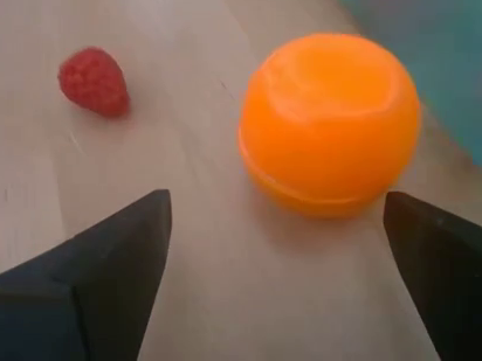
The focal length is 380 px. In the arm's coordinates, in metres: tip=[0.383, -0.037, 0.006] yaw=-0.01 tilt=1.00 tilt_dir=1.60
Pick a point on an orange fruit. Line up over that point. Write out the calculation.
Orange fruit: at (330, 122)
Spot straight below the gripper: (282, 241)
Offset right in the image ≈ 0.013 m
Offset up in the image ≈ 0.013 m
Image right, in the arm's axes = (cos(yaw), sin(yaw)) = (cos(-0.01), sin(-0.01)) = (1.000, -0.010)
Image up, in the arm's axes = (-sin(yaw), cos(yaw)) = (0.010, 1.000)
Move = offset right × image right + offset up × image up = 0.013 × (1.000, -0.010) + 0.013 × (0.010, 1.000) = (0.013, 0.013) m
New position = tip + move = (0.383, -0.037) + (0.013, 0.013) = (0.396, -0.024) m
Length of the move = √(0.013² + 0.013²) = 0.018 m
Already lined up (within 0.02 m)? 0.018 < 0.02, so yes
